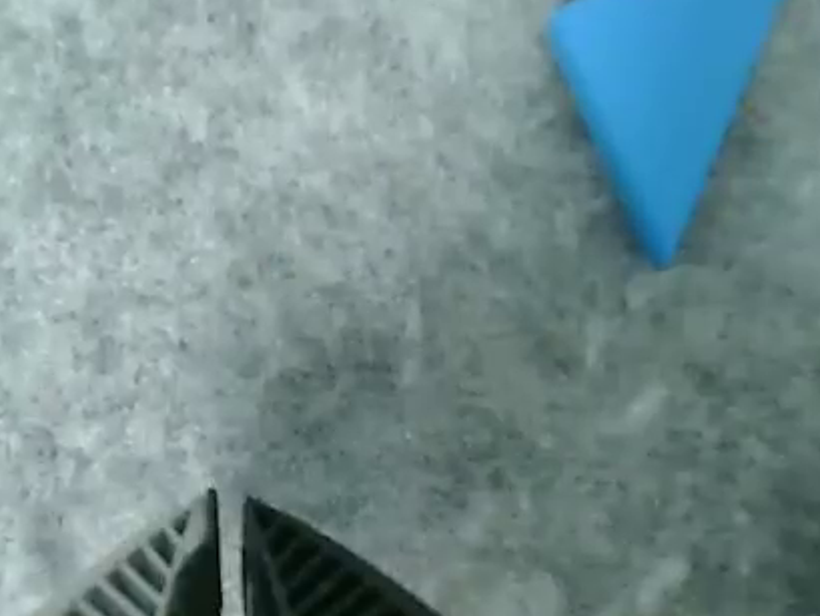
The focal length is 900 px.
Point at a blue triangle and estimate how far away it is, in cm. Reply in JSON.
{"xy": [654, 53], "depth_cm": 10.8}
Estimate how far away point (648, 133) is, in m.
0.110
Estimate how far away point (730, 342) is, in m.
0.119
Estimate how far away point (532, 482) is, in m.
0.125
